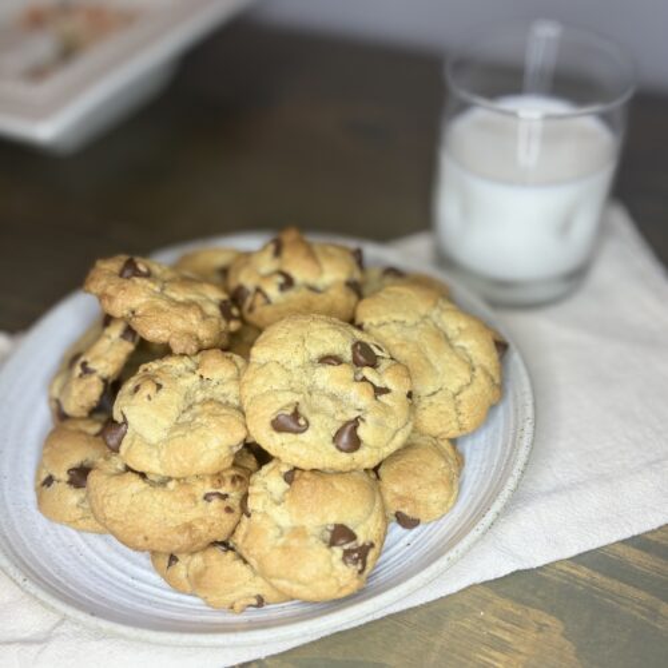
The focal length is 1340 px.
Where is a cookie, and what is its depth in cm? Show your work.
Pixel: (325, 396)
Edge pixels: (250, 360), (409, 433)
Size in pixels = √((409 − 250)² + (433 − 360)²) = 175 px
Physical size ≈ 5.9 cm
Distance from the camera = focal length × physical size ÷ size in pixels = 1340 × 5.9 ÷ 175 = 45.2 cm
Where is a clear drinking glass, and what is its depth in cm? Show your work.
Pixel: (528, 156)
Edge pixels: (501, 303), (555, 23)
Size in pixels = √((555 − 501)² + (303 − 23)²) = 285 px
Physical size ≈ 12.1 cm
Distance from the camera = focal length × physical size ÷ size in pixels = 1340 × 12.1 ÷ 285 = 56.9 cm
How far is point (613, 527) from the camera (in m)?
0.490
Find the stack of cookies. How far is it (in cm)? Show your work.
Pixel: (265, 417)
Edge pixels: (44, 453), (497, 373)
Size in pixels = √((497 − 44)² + (453 − 373)²) = 460 px
Physical size ≈ 15.8 cm
Distance from the camera = focal length × physical size ÷ size in pixels = 1340 × 15.8 ÷ 460 = 46.0 cm
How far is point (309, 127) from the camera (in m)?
0.723
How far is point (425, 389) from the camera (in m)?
0.480
